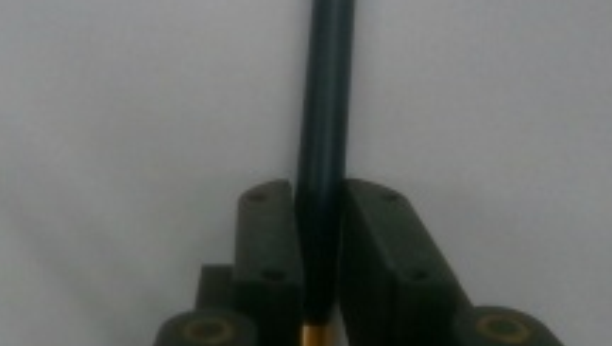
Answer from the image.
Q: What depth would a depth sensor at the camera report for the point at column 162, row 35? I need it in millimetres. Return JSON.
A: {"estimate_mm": 111}
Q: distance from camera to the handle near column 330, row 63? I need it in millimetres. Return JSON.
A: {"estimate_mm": 107}
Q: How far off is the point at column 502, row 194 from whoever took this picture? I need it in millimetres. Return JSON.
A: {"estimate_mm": 114}
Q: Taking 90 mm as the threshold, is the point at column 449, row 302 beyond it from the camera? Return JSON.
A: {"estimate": false}
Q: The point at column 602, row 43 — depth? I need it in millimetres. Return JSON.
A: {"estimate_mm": 112}
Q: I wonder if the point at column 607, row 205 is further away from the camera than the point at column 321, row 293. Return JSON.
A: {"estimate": true}
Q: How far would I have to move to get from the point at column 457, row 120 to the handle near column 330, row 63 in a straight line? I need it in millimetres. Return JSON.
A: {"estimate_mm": 25}
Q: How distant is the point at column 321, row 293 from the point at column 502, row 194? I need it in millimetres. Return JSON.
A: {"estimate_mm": 41}
